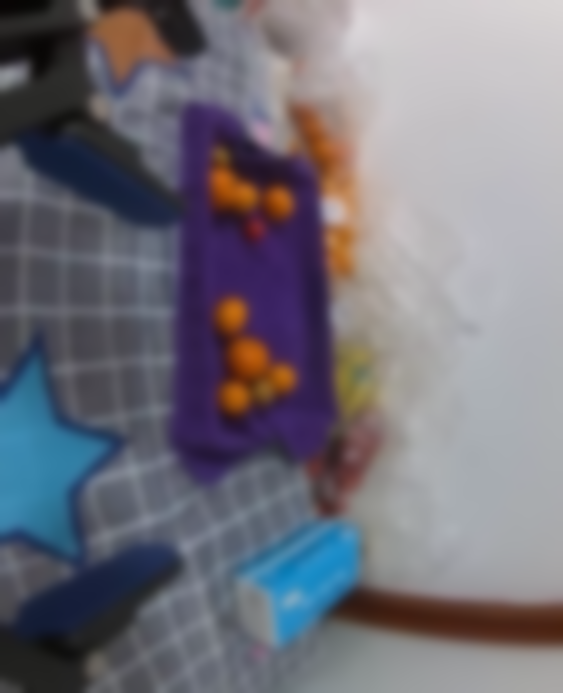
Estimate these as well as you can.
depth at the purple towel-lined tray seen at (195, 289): 34 centimetres
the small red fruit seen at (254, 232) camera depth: 42 centimetres
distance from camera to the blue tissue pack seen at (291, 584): 33 centimetres
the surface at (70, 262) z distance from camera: 27 centimetres
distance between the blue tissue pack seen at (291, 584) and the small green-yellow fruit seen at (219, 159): 44 centimetres
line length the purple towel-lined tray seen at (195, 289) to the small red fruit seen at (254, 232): 12 centimetres
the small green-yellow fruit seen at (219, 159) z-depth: 39 centimetres
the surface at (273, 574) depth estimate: 34 centimetres
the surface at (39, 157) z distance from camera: 7 centimetres
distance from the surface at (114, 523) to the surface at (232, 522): 13 centimetres
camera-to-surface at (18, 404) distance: 22 centimetres
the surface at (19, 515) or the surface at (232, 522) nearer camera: The surface at (19, 515)
